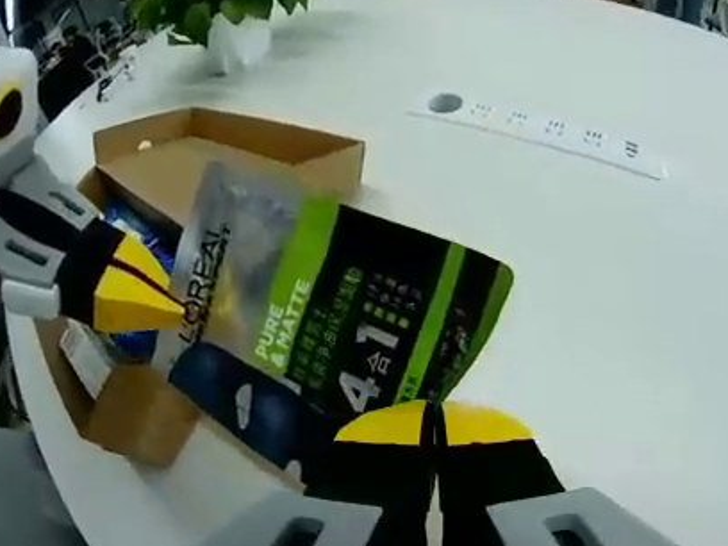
From the viewpoint of this photo, the socket strip at (557, 138) is 31.8 cm away.
Of the surface at (684, 52) and the table at (664, 316), the lower depth value goes to the table at (664, 316).
The box at (218, 147) has a depth from the camera of 41.6 cm.
In this photo, of the surface at (288, 166) and the surface at (404, 391), the more distant one is the surface at (288, 166).
